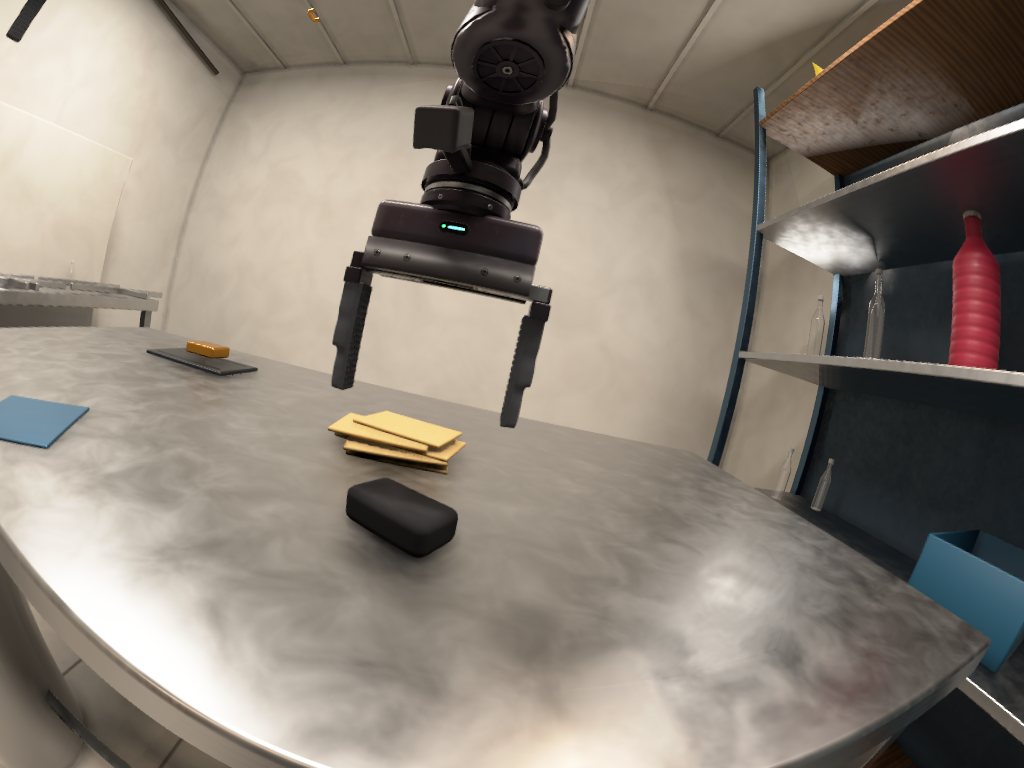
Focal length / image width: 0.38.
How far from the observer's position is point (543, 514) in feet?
1.25

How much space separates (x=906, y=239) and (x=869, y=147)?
0.64 metres

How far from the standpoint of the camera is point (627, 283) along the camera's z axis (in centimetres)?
240.1

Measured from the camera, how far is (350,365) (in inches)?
10.06

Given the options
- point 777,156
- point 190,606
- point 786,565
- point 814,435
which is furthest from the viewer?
point 777,156

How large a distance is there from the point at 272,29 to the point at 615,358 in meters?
3.53

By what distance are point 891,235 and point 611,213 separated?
1.76 m

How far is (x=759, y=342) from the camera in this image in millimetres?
2370

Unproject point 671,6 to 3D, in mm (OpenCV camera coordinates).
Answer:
(838, -1982, 1240)

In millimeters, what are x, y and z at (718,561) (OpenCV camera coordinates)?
(204, 176, 322)

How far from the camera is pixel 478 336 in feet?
7.93

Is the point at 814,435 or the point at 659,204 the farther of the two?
the point at 659,204

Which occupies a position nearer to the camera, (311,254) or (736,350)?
(736,350)

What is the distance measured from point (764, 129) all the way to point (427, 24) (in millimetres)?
2126

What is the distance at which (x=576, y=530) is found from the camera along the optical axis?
0.35m

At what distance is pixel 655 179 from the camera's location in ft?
7.64

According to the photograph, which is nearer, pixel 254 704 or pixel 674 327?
pixel 254 704

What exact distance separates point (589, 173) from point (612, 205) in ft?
0.89

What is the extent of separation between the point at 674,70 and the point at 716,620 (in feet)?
9.10

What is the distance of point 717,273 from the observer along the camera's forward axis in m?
2.40

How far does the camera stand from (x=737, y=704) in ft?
0.45

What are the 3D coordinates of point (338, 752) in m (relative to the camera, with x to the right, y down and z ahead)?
(-0.065, 0.138, 0.089)

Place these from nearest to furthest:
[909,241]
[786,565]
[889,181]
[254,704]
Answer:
[254,704] → [786,565] → [889,181] → [909,241]
